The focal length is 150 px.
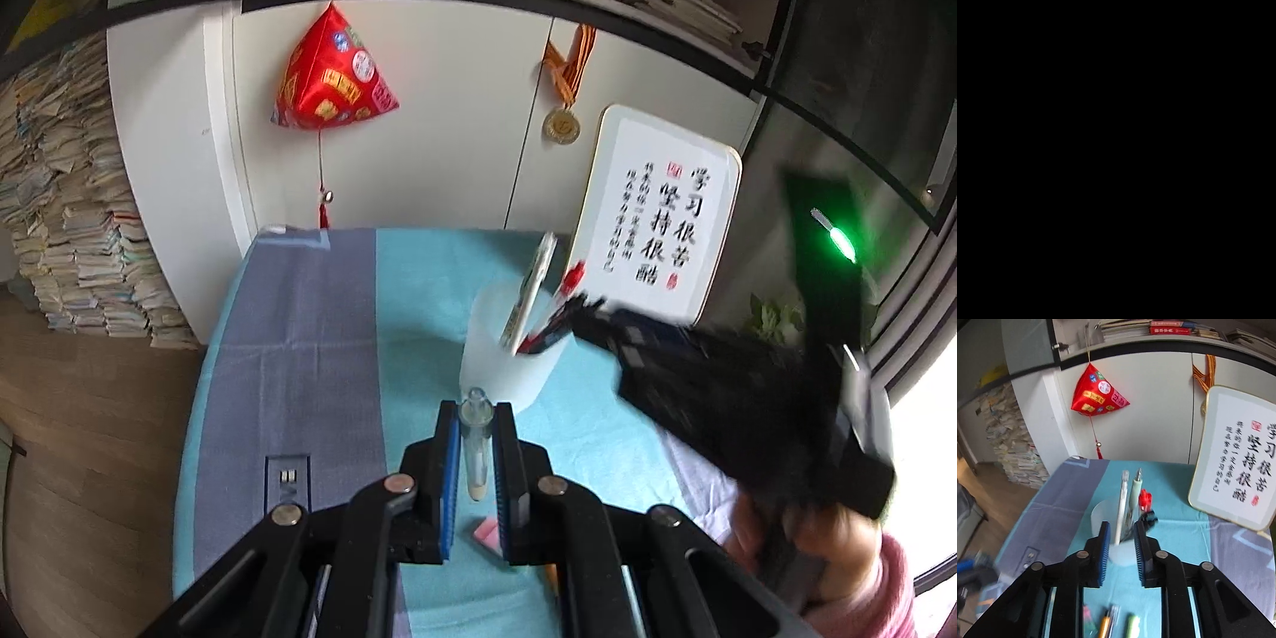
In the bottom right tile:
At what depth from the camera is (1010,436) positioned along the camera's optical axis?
0.930 metres

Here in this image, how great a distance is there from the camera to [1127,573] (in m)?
0.203

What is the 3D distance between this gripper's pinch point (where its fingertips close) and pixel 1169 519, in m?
0.167

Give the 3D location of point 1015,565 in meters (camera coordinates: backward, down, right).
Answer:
(-0.226, 0.178, -0.216)

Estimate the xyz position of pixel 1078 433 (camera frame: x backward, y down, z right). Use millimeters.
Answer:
(-681, -213, -182)

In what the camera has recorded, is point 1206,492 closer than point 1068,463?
Yes

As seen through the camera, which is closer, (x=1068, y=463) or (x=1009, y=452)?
(x=1068, y=463)

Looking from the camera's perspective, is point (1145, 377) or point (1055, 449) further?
point (1055, 449)

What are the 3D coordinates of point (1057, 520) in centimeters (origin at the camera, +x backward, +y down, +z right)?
(-30.6, 9.0, -13.1)

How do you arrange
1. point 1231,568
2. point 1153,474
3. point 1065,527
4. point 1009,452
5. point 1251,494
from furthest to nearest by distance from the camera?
point 1009,452 → point 1153,474 → point 1065,527 → point 1251,494 → point 1231,568

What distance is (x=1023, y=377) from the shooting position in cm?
46.6

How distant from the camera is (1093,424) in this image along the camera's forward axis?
2.021 feet

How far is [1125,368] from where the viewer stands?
41.8 centimetres

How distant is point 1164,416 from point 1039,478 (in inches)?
40.97

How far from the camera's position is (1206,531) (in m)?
0.224

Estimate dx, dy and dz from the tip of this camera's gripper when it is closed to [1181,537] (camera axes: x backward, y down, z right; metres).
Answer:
(-0.103, 0.059, 0.105)

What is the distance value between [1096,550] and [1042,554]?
0.780 feet

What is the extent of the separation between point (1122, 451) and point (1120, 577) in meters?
0.537

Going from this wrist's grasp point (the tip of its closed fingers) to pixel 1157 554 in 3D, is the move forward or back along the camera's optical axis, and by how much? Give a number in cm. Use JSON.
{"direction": "back", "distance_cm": 5.2}

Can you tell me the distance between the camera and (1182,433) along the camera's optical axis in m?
0.513

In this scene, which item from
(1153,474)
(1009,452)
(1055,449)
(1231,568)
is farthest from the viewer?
(1009,452)

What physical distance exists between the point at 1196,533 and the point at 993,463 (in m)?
2.822

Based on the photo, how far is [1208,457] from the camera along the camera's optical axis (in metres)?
0.231

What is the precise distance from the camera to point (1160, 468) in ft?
1.248

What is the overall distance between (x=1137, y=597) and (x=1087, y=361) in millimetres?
683

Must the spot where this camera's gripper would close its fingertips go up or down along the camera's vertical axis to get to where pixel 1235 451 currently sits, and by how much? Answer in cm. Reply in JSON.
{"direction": "up", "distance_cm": 9.3}

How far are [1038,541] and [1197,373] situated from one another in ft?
2.074
